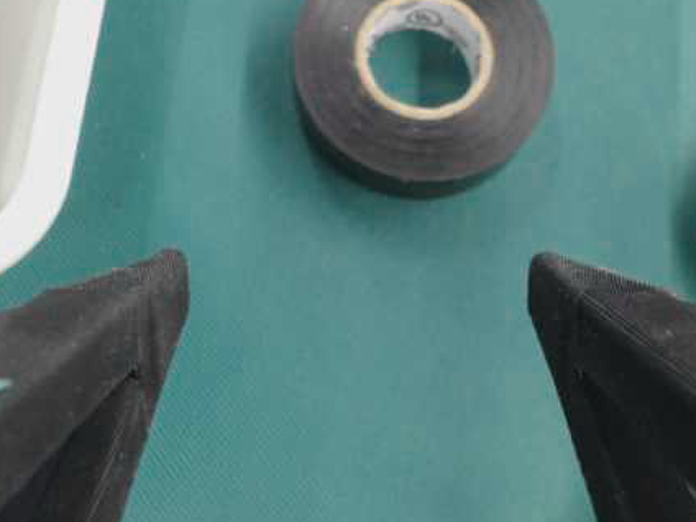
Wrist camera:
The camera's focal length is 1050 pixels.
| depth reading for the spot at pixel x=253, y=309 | 27.4 centimetres |
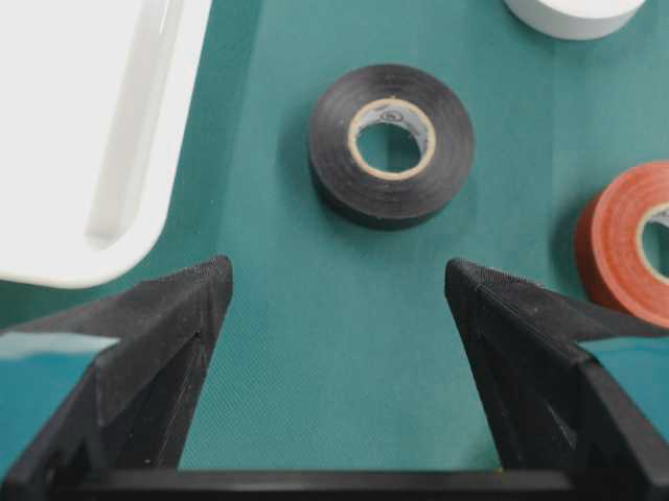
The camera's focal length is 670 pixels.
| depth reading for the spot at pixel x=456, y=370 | 27.1 centimetres |
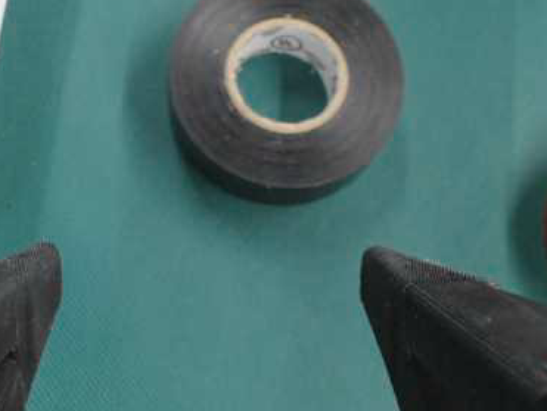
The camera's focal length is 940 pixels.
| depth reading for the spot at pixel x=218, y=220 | 28.2 centimetres |
